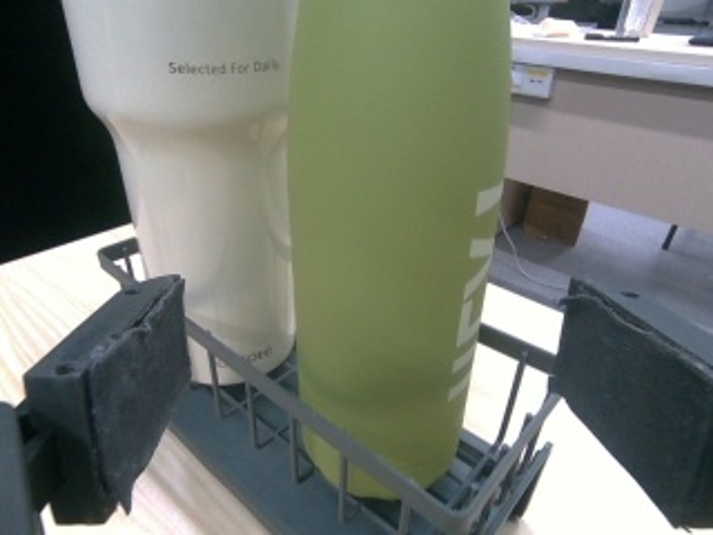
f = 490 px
| the cream tumbler at (194, 168) range from camera | 0.19 metres |
| true distance the spot at pixel (373, 174) to the spot at pixel (593, 404) | 0.07 metres |
